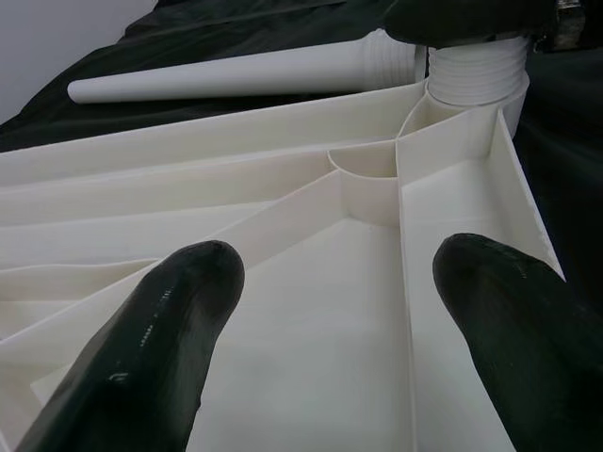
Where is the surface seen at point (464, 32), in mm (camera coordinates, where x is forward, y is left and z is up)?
(172, -75, 88)

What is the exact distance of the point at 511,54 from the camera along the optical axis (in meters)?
0.18

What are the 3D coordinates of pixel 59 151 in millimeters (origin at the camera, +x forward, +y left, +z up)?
(271, 169, 53)

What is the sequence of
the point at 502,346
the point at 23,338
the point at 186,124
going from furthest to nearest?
the point at 186,124, the point at 23,338, the point at 502,346

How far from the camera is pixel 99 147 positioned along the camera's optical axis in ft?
0.85

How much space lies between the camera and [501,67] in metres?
0.18

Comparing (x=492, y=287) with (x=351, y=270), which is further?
(x=351, y=270)

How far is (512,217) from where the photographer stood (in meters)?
0.16

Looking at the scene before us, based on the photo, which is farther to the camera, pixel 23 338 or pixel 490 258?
pixel 23 338

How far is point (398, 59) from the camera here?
0.839ft

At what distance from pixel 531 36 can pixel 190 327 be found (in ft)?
0.63

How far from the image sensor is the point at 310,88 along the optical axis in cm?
30.7

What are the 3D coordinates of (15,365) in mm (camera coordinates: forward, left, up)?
(170, 125, -62)

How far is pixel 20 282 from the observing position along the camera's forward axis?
0.726 ft

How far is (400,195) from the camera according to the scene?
19.0 cm

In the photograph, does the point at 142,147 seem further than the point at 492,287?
Yes

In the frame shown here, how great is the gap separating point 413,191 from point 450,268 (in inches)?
4.31

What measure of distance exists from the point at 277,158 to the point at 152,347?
6.62 inches

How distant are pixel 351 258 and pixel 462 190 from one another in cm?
6.4

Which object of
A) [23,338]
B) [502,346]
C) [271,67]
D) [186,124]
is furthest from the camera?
[271,67]

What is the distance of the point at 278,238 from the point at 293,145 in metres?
0.07

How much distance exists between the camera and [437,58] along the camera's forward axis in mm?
196

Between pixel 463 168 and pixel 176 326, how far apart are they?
177 mm
